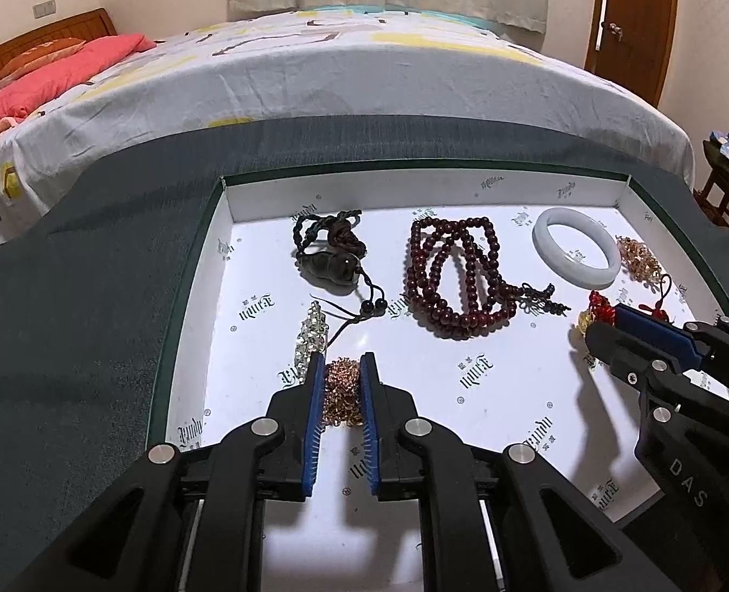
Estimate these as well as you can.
Judging by eye, the surface at x=493, y=130 is 33.5 cm from the camera.
The depth of the surface at x=595, y=335 is 12.6 cm.
The range from the camera to the surface at x=522, y=268 is 17.9 cm.
Given the surface at x=385, y=109 and the surface at x=173, y=283, the farther one from the lens is the surface at x=385, y=109.
In the real scene, the surface at x=493, y=130 and the surface at x=152, y=240 are separated by 36.5 cm, point to point.
Relative to the camera, the surface at x=152, y=240 sits at a depth of 19.4 cm.
